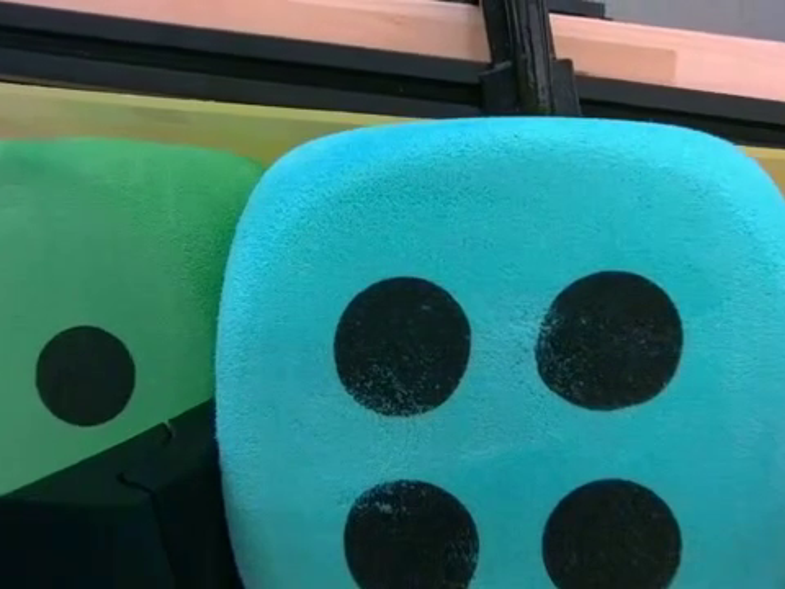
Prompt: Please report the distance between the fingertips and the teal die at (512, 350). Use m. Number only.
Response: 0.045

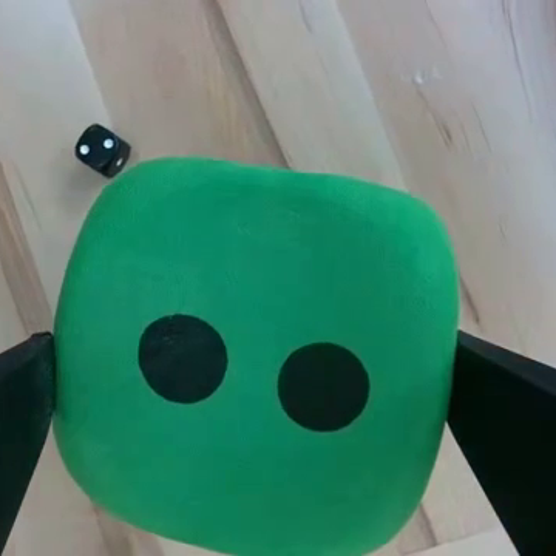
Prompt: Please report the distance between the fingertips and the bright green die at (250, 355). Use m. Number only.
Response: 0.022

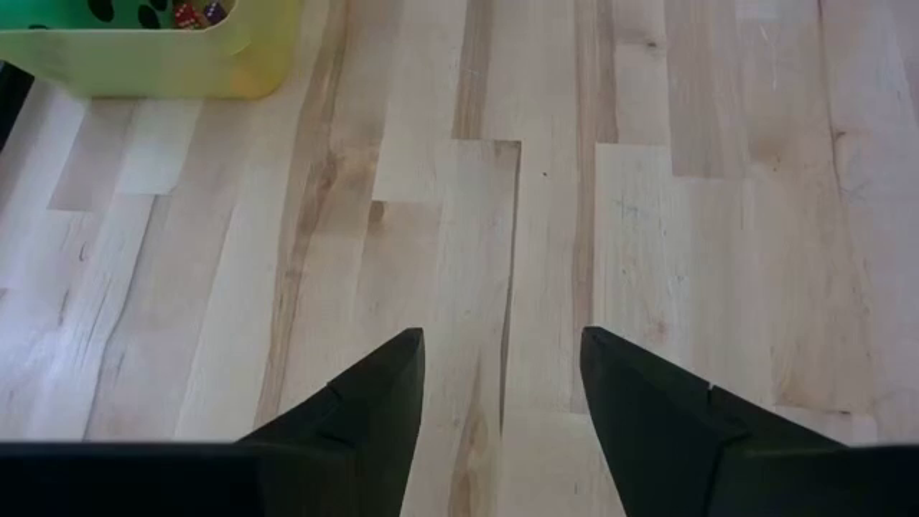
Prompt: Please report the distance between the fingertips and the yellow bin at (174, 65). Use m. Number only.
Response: 0.295

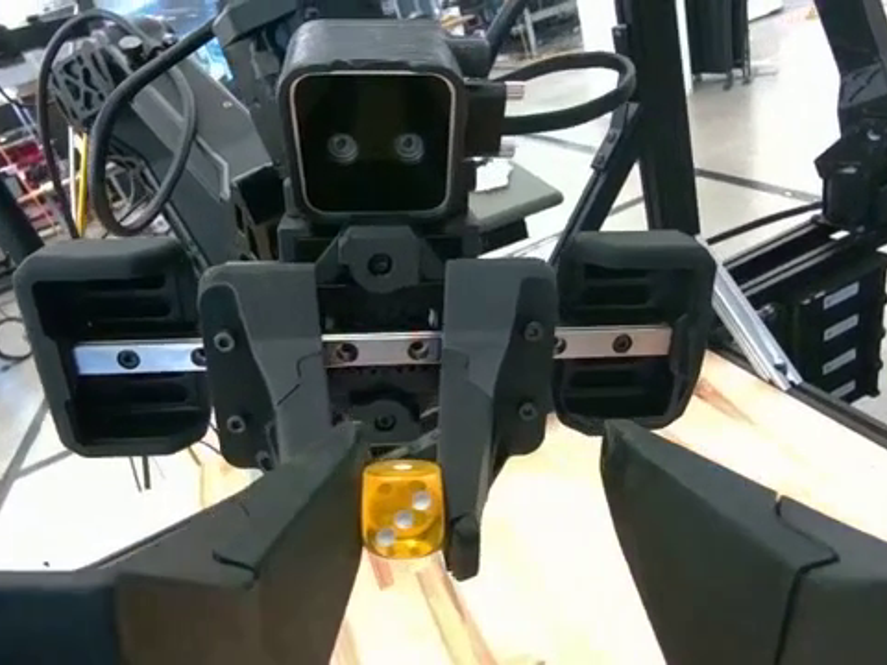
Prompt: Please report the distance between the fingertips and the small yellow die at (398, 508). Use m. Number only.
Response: 0.020

